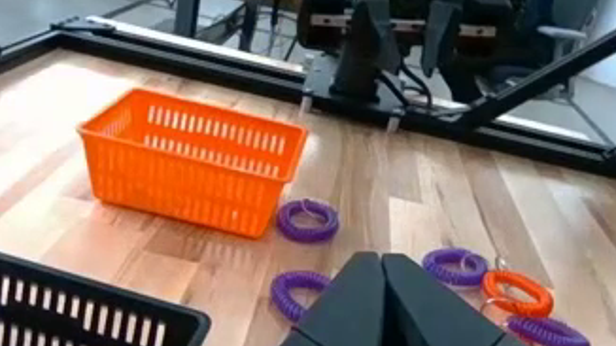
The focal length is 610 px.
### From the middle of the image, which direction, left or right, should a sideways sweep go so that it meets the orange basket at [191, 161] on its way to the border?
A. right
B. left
B

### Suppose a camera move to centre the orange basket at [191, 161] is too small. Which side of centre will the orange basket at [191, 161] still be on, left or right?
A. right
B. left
B

